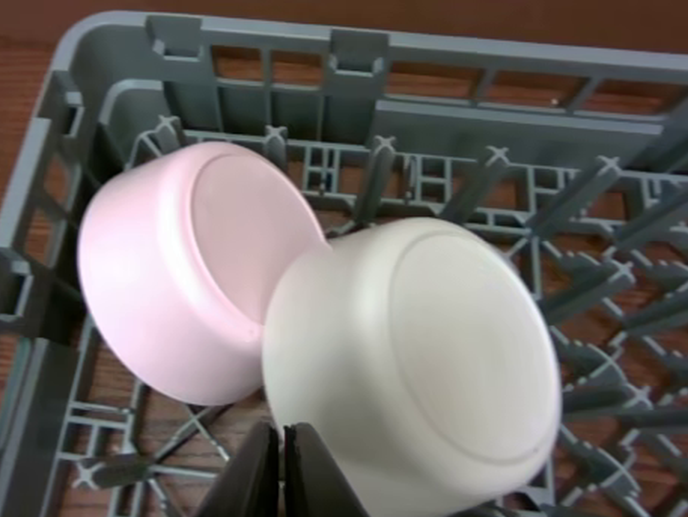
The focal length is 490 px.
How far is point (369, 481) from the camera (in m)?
0.151
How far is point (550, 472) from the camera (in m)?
0.238
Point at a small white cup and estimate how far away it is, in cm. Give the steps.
Position in the image: (410, 360)
Endpoints: (359, 233), (460, 509)
Size in the image = √((460 - 359)² + (509 - 233)²) = 294 px
True size ≈ 9.3 cm
Distance from the camera = focal length · true size / size in the image = 490 · 9.3 / 294 = 15.5 cm
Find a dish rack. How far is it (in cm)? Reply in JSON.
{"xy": [580, 149], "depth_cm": 28.6}
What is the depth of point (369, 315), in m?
0.148
